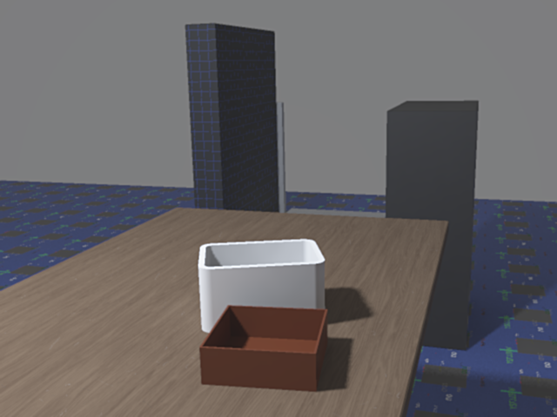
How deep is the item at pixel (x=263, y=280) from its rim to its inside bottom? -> 3.5 inches.
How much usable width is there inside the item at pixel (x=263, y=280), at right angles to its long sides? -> 4.4 inches.
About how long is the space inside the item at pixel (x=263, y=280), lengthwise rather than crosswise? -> 6.5 inches.
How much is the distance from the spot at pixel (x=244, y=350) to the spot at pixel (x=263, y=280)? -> 6.7 inches.
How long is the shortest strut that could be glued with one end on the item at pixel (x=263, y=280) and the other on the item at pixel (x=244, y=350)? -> 0.7 inches.
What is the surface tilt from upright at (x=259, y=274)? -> 0 degrees.
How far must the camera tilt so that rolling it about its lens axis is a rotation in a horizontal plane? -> 77 degrees.
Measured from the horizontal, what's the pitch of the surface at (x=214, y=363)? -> 90 degrees.
